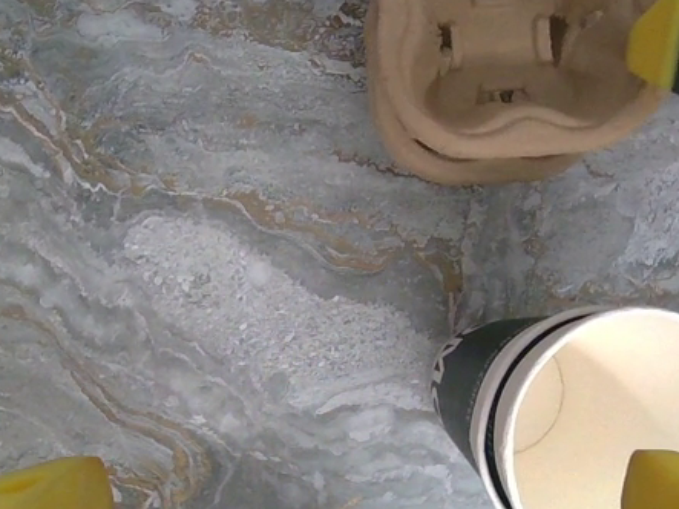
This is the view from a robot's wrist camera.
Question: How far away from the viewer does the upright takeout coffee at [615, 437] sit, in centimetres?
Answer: Somewhere near 24.6 centimetres.

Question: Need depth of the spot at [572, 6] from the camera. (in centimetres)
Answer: 23.3 centimetres or so.

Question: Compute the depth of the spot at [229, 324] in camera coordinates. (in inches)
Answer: About 11.5 inches from the camera.

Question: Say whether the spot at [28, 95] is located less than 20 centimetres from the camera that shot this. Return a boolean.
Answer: false

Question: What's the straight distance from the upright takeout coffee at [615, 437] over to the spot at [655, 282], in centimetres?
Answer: Somewhere around 11.3 centimetres.

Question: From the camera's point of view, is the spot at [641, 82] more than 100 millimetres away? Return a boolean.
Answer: true

